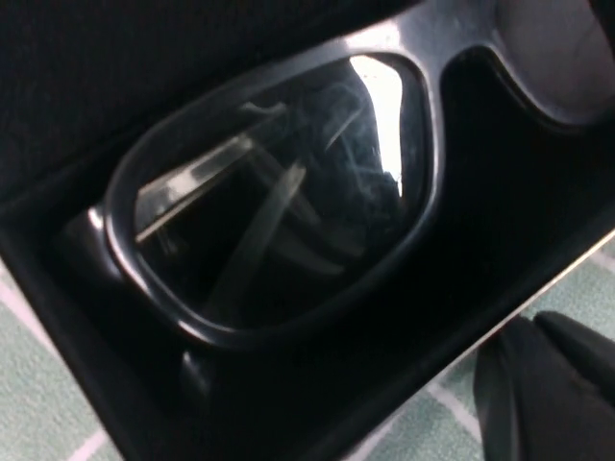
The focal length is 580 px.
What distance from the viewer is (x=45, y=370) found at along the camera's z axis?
110 millimetres

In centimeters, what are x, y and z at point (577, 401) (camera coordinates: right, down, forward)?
(3.8, 2.2, 8.2)

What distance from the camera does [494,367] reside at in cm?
10.2

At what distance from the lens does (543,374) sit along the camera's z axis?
3.52 inches

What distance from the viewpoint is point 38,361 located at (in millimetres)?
110

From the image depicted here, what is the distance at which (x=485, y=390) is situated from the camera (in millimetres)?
109

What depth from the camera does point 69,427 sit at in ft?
0.354

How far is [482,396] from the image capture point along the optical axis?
111 millimetres

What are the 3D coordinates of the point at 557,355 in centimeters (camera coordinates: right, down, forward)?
(4.1, 1.8, 9.5)

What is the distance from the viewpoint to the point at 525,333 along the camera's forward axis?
103mm

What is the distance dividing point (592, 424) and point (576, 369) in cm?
1.6

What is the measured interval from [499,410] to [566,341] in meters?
0.016

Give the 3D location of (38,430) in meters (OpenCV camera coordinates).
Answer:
(-0.049, 0.034, 0.108)

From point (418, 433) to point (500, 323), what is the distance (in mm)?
28

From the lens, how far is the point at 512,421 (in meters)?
0.081
